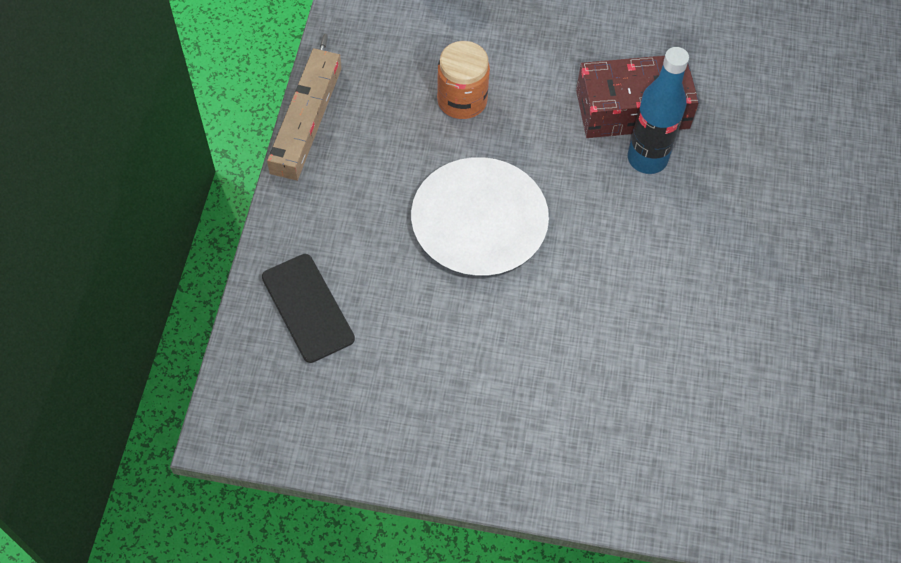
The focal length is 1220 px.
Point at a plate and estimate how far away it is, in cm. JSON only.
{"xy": [479, 216], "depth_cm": 171.7}
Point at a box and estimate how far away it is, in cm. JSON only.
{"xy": [621, 94], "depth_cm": 174.4}
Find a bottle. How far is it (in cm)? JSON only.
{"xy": [659, 115], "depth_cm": 163.8}
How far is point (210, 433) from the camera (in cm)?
156.2
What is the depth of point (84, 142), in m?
1.992
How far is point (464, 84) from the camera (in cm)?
172.3
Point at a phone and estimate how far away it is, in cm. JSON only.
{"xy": [307, 308], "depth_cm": 163.9}
